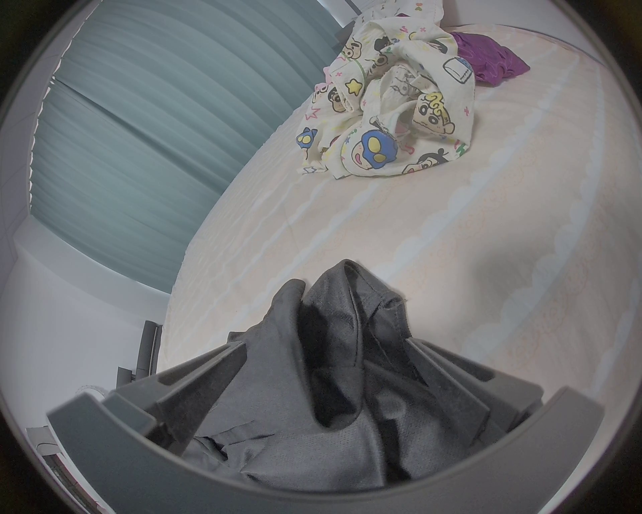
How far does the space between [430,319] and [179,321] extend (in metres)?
0.723

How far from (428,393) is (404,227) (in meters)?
0.111

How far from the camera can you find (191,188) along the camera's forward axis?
1.182m

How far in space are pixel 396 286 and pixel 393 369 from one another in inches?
2.09

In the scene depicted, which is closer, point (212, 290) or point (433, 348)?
point (433, 348)

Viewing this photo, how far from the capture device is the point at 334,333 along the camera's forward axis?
10.8 centimetres

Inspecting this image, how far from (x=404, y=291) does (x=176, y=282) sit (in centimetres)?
128.5

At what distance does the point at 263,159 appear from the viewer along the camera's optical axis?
0.611 m

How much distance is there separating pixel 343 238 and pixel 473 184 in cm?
12.0

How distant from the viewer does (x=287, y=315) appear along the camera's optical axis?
4.95 inches

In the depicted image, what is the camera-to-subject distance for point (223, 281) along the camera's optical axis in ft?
1.039

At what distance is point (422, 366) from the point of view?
66 millimetres

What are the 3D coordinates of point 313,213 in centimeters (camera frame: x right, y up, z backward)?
(-0.9, 5.4, -21.1)

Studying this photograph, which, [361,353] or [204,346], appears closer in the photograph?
[361,353]

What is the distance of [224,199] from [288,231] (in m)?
0.784

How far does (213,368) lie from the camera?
0.060 metres

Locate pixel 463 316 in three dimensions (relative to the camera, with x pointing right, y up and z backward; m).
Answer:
(0.081, -0.033, -0.079)

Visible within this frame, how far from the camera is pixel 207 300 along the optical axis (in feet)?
1.137

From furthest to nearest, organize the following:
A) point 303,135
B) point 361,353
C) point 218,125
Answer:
point 218,125 > point 303,135 > point 361,353

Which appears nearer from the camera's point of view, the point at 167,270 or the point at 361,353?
the point at 361,353

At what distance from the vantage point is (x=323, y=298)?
0.126m

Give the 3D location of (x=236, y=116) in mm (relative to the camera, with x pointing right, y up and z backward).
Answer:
(-598, 1003, -954)

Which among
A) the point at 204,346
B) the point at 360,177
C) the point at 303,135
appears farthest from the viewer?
the point at 204,346
